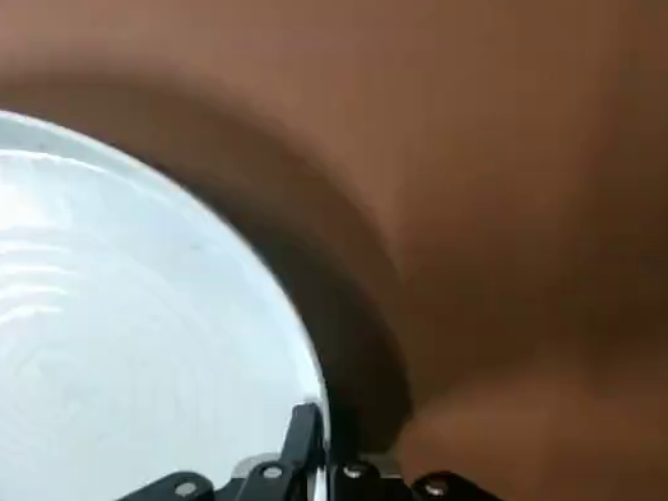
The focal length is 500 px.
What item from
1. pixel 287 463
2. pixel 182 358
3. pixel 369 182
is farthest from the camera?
pixel 182 358

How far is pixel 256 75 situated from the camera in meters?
0.125

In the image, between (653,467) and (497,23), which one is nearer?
(497,23)

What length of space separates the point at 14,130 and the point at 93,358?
0.242 ft

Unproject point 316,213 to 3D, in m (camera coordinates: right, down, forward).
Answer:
(-0.005, -0.010, 0.138)

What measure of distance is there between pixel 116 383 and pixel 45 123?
0.280ft

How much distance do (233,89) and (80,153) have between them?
0.045m

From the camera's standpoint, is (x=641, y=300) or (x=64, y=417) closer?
(x=641, y=300)

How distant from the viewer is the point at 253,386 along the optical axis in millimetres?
159

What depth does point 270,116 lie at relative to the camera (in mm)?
129

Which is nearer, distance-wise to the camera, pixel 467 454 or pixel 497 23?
pixel 497 23

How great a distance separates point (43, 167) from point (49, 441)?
0.329ft

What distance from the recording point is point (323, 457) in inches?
5.58

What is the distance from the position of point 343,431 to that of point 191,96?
9.6 cm

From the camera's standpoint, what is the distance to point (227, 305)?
0.487 ft

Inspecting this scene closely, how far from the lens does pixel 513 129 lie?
0.122 metres

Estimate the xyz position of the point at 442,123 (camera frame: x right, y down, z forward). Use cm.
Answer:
(2.7, -3.2, 12.2)

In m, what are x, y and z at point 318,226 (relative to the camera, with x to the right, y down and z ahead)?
(-0.004, -0.007, 0.140)

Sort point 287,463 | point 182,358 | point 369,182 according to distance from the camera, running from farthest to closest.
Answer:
1. point 182,358
2. point 369,182
3. point 287,463

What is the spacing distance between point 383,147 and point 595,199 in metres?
0.059

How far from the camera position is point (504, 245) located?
13.7 centimetres

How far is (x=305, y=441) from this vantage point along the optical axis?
125 mm

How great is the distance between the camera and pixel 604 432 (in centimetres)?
16.0
